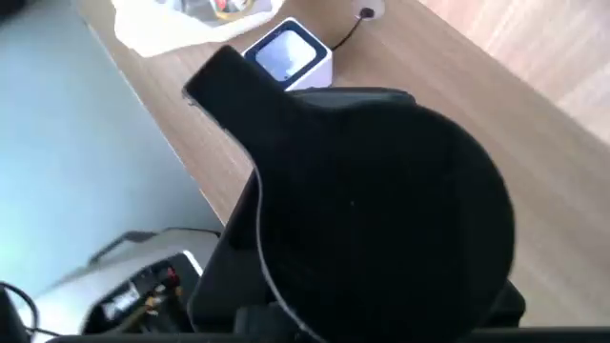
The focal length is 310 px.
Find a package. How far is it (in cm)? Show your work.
Position in the image: (159, 25)
Endpoints: (114, 28), (252, 28)
Span in the image = 252 − 114 = 138 px
Actual span ≈ 22.4 cm
Distance = focal length × actual span ÷ span in the image = 310 × 22.4 ÷ 138 = 50.3 cm
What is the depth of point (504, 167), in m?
0.448
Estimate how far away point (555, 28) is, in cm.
39.0
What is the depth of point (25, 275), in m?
1.159
